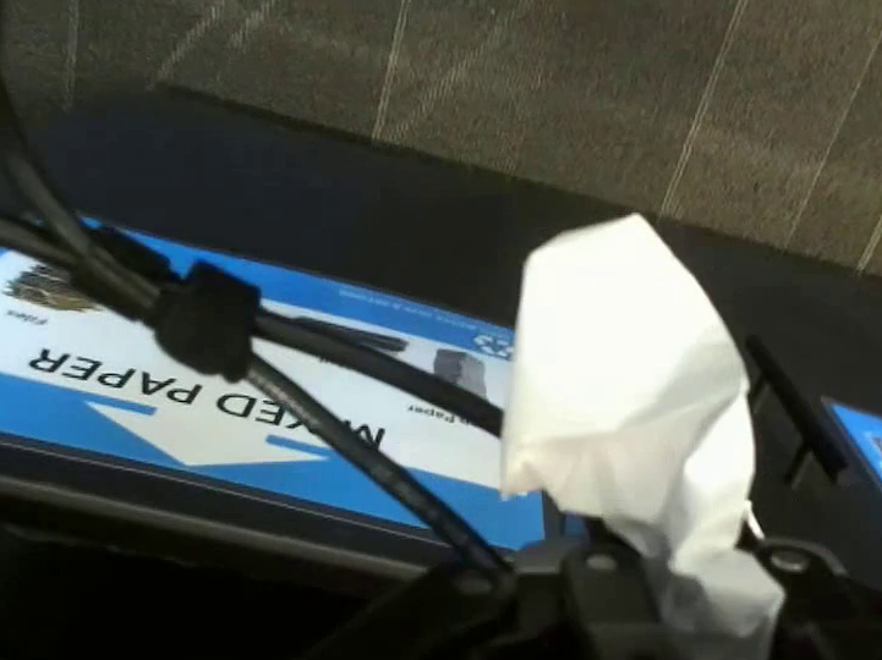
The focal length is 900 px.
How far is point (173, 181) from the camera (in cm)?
61.3
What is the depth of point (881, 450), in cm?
52.6
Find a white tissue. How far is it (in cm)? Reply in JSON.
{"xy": [628, 438], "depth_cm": 13.4}
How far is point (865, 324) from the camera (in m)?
0.763
